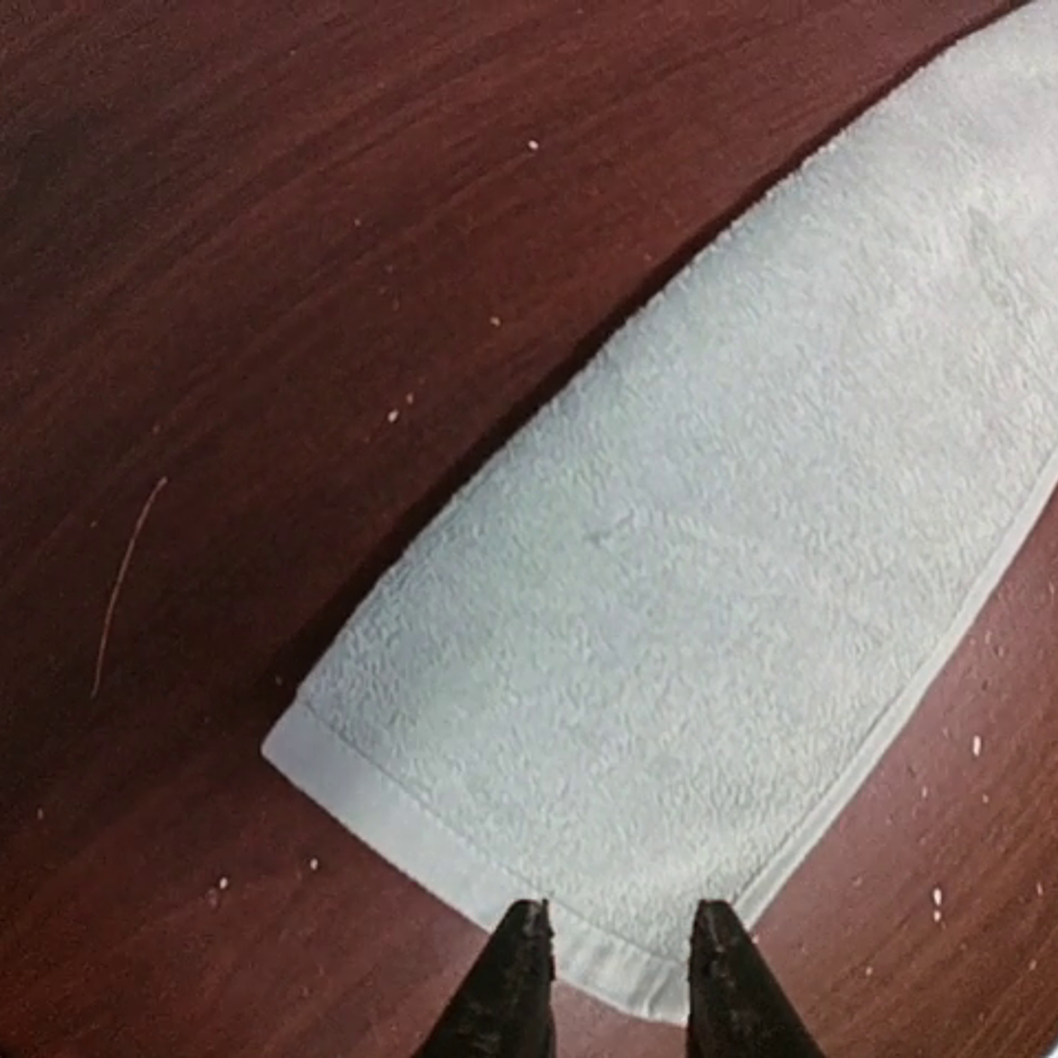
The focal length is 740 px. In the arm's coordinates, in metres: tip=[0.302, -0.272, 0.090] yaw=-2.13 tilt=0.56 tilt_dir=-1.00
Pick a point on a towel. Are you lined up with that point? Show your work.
Towel: at (629, 673)
Where the gripper would land: (532, 796)
Gap right in the image ≈ 0.024 m
Gap up in the image ≈ 0.029 m
Image right, in the arm's axes = (cos(yaw), sin(yaw)) = (cos(-2.13), sin(-2.13)) = (-0.531, -0.848)
Image up, in the arm's axes = (-sin(yaw), cos(yaw)) = (0.848, -0.531)
Move = gap right × image right + gap up × image up = 0.024 × (-0.531, -0.848) + 0.029 × (0.848, -0.531) = (0.012, -0.036) m
Target = tip + move = (0.302, -0.272) + (0.012, -0.036) = (0.314, -0.308) m
Length of the move = √(0.012² + (-0.036)²) = 0.038 m
Lined up (within 0.02 m)? 0.038 ≥ 0.02, so no
